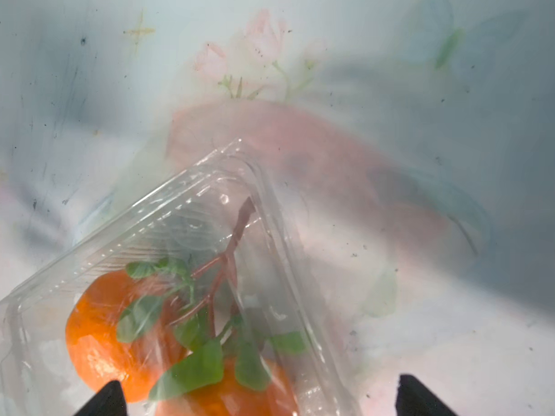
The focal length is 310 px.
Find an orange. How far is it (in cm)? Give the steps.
Location: (105, 360)
Edges: (100, 276), (141, 400)
Apparent span = sqrt((141 - 100)^2 + (400 - 276)^2) = 131 px
True span ≈ 6.2 cm
Distance = focal length * true span / apparent span = 310 * 6.2 / 131 = 14.7 cm
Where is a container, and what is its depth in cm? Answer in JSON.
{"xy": [250, 392], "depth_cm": 12.6}
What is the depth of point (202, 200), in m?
0.194
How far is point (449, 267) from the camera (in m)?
0.135
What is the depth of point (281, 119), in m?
0.173
